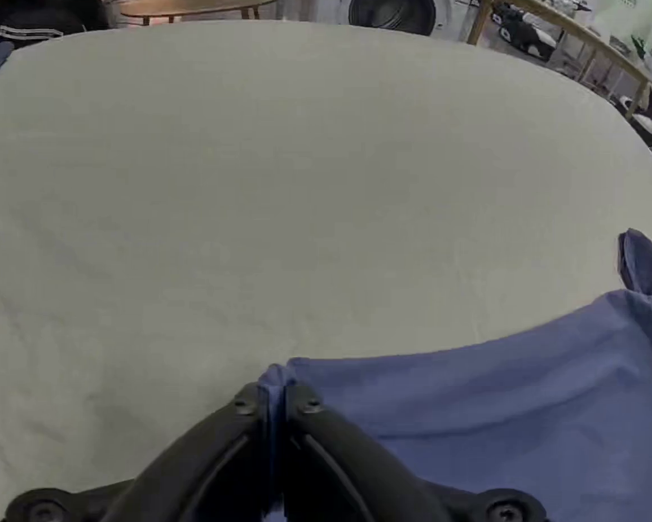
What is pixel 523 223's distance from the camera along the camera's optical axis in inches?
11.62

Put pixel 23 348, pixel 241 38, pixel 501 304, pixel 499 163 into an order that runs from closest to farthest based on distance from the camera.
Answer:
pixel 23 348 → pixel 501 304 → pixel 499 163 → pixel 241 38

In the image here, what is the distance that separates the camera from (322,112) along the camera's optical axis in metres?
0.332

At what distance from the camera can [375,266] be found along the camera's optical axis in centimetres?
23.5

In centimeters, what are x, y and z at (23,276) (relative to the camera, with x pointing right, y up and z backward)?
(-22.1, -1.5, -16.5)

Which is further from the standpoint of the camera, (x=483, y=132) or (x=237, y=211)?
(x=483, y=132)

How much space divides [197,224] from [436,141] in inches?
10.81

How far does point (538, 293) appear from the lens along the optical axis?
0.830ft

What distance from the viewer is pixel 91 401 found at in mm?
143

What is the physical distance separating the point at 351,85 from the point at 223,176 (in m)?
0.237

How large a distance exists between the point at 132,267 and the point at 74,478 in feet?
0.481

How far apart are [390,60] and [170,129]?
1.246 feet

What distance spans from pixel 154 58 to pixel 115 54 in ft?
0.295

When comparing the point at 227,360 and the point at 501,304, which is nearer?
the point at 227,360

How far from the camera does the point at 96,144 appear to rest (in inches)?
9.76

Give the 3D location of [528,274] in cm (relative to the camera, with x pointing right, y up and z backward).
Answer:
(18.6, -1.4, -26.2)

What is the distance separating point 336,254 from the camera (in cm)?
23.4

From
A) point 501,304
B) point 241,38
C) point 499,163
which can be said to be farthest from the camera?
point 241,38

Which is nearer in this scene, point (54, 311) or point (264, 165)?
point (54, 311)

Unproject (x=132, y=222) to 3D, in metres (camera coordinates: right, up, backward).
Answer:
(-0.145, 0.028, -0.212)

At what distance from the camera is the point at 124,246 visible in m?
0.200

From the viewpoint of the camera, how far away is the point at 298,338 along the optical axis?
0.196 meters

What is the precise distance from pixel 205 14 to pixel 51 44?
81.0 cm
